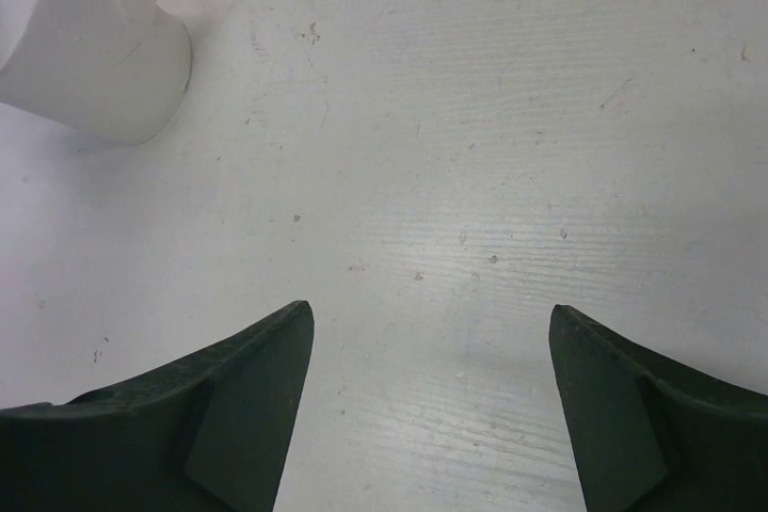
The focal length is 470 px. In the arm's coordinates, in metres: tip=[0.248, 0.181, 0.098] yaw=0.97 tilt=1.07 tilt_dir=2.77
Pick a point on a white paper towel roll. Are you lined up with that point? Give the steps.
White paper towel roll: at (89, 56)
Spot straight below the gripper: (502, 317)
Error right in the image ≈ -0.249 m
Error up in the image ≈ 0.164 m
Image right, in the arm's axes = (cos(yaw), sin(yaw)) = (cos(0.97), sin(0.97)) = (0.565, 0.825)
Image up, in the arm's axes = (-sin(yaw), cos(yaw)) = (-0.825, 0.565)
Move = error right × image right + error up × image up = -0.249 × (0.565, 0.825) + 0.164 × (-0.825, 0.565) = (-0.276, -0.113) m
Target = tip + move = (0.248, 0.181) + (-0.276, -0.113) = (-0.028, 0.068) m
Distance to move = √((-0.276)² + (-0.113)²) = 0.298 m
Lined up (within 0.02 m)? 0.298 ≥ 0.02, so no
